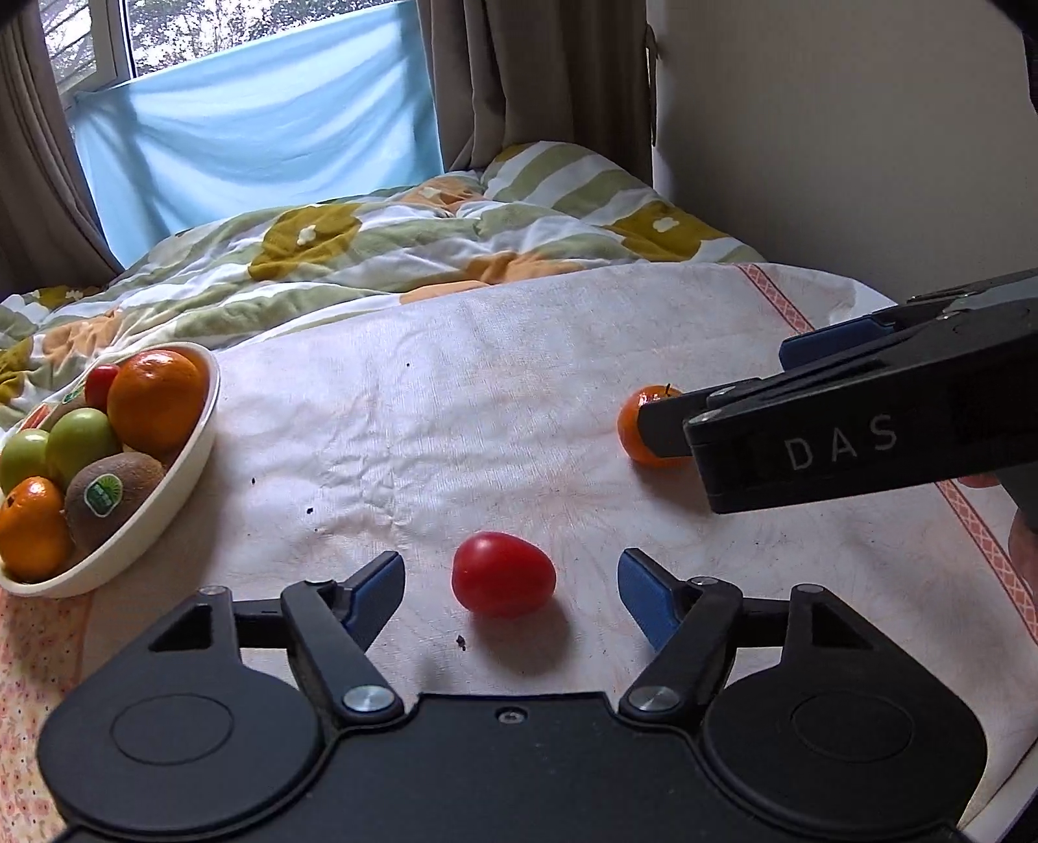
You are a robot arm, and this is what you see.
- I need the width of the small red tomato at (499, 578). Measure in centimetres. No need to be exact.
- Close to 4 cm.
- dist the bowl at (146, 525) to the small red tomato at (499, 578) (centimetres)? No need to be exact.
- Close to 16 cm.
